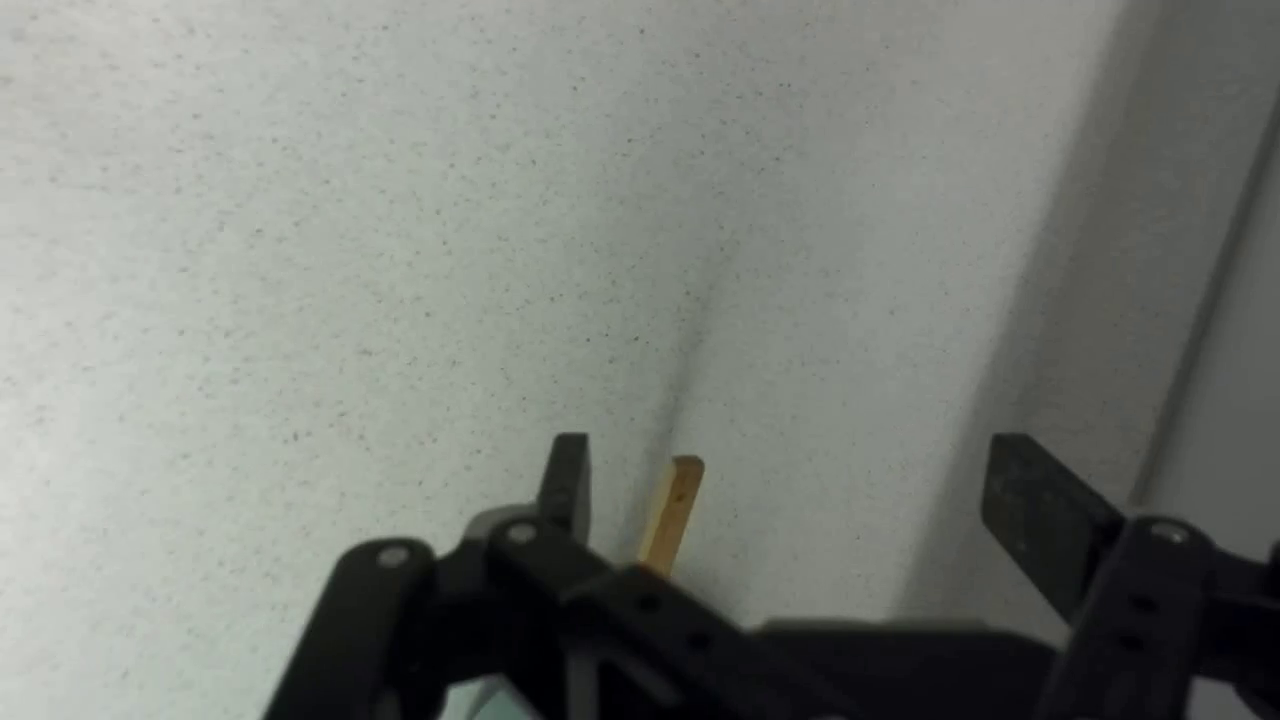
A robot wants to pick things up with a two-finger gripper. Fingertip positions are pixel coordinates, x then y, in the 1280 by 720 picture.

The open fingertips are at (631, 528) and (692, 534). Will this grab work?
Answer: Yes

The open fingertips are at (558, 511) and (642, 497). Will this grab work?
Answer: No

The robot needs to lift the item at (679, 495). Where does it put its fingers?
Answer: [[636, 499], [701, 509]]

